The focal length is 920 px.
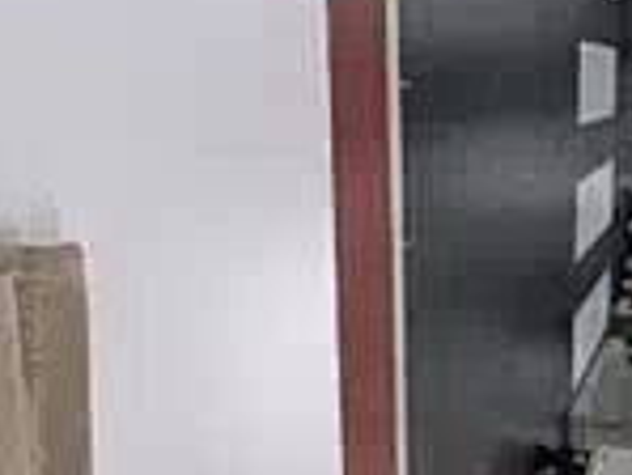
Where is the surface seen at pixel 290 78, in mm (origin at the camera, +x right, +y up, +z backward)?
(-10, 62, -366)

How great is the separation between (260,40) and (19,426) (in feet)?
0.576

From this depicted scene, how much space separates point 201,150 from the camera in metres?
0.307

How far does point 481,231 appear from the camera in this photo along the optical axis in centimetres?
405.5

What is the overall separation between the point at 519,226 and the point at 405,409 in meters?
1.827

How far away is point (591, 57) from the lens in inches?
264.82

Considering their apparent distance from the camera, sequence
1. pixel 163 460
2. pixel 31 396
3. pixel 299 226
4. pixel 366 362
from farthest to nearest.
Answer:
pixel 366 362
pixel 299 226
pixel 163 460
pixel 31 396

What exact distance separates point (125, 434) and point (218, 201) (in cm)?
8.8

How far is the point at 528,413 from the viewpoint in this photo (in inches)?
201.54

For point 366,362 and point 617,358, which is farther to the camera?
point 617,358

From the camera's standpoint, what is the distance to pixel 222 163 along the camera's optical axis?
1.050 ft

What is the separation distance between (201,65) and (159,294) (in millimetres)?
77

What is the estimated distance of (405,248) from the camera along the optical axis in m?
3.109

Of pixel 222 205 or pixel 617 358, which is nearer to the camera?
pixel 222 205

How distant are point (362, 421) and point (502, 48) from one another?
7.061ft

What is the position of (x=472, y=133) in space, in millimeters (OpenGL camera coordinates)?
(640, 422, -3854)

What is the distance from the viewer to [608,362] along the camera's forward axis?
7.852 m

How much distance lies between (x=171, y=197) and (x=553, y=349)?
5.743m

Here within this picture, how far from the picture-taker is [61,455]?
0.786 ft

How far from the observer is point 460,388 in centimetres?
380.1

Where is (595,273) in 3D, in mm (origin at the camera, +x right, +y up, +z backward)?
(2200, -294, -7342)

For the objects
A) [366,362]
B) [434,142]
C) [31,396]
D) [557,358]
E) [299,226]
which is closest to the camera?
[31,396]

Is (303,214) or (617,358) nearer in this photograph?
(303,214)
